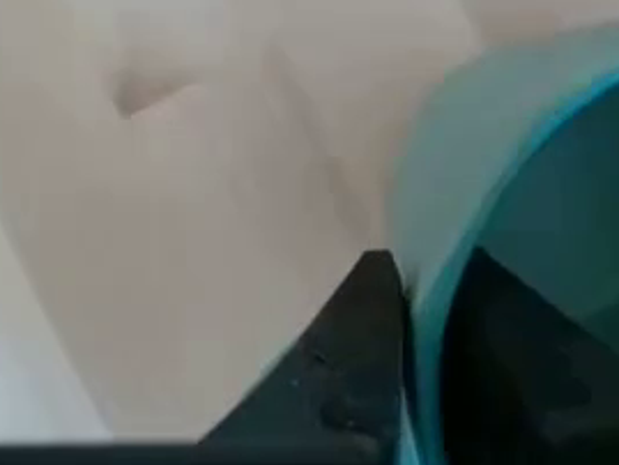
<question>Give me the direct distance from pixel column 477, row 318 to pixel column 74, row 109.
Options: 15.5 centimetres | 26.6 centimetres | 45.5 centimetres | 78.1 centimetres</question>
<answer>15.5 centimetres</answer>
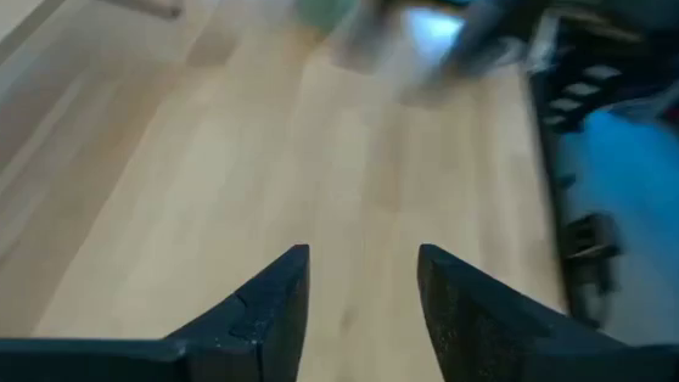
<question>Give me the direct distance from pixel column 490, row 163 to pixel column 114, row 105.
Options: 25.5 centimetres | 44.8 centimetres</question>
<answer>44.8 centimetres</answer>
